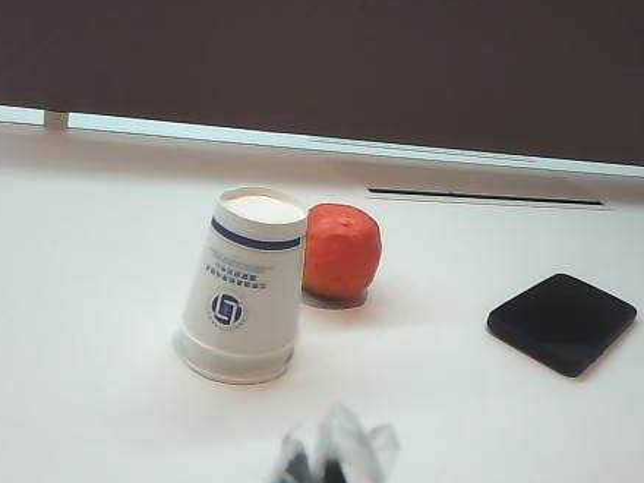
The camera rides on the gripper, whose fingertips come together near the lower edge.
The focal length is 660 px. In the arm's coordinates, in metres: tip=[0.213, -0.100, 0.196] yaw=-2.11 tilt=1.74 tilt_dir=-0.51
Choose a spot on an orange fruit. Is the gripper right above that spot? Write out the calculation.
Orange fruit: pixel (343, 234)
Spot straight below the gripper: below the picture
Error right in the picture ≈ 0.004 m
Error up in the picture ≈ 0.365 m
Picture right, in the arm's axes = (cos(yaw), sin(yaw)) = (cos(-2.11), sin(-2.11)) = (-0.513, -0.858)
Picture up, in the arm's axes = (-sin(yaw), cos(yaw)) = (0.858, -0.513)
Move = error right × picture right + error up × picture up = 0.004 × (-0.513, -0.858) + 0.365 × (0.858, -0.513) = (0.311, -0.191) m
Target = tip + move = (0.213, -0.100) + (0.311, -0.191) = (0.524, -0.291) m
Length of the move = √(0.311² + (-0.191)²) = 0.365 m
Lined up (within 0.02 m)? 0.365 ≥ 0.02, so no
